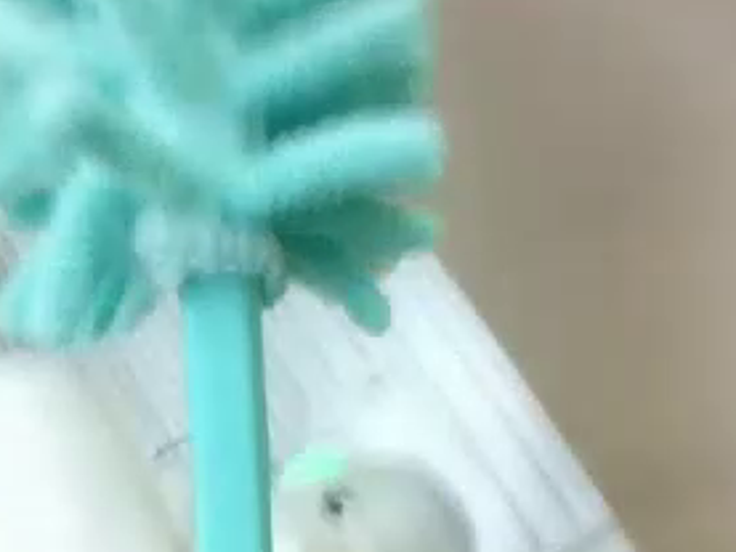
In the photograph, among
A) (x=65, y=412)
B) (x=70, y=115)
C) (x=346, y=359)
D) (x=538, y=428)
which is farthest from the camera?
(x=346, y=359)

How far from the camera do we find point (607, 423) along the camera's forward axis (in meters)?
0.507

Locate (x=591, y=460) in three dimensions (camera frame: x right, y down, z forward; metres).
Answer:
(0.122, 0.097, 0.506)

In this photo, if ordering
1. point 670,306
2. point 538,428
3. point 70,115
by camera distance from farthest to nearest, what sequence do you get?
point 538,428
point 670,306
point 70,115

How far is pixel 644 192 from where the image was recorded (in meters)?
0.519

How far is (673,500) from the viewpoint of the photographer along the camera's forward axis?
485 millimetres

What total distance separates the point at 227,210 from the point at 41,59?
30mm

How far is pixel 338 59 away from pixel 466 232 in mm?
446

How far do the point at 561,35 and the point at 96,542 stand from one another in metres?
0.386

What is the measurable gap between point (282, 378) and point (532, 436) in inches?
7.84

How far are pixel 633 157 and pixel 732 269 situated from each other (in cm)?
8.2

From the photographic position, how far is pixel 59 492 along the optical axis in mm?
344

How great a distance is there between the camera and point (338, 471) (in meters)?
0.668

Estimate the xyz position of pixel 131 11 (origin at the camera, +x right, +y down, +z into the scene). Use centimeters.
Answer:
(-2.7, -3.1, 10.7)

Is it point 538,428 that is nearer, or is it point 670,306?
point 670,306

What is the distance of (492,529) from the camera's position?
25.63 inches

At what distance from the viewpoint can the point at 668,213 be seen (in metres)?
0.511

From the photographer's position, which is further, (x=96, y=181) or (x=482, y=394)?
(x=482, y=394)

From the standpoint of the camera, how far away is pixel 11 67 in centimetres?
11.5

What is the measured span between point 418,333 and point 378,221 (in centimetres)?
57.0

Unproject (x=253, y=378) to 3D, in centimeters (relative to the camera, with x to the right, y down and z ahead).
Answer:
(-1.4, 1.3, 11.8)

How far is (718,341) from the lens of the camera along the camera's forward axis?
490mm
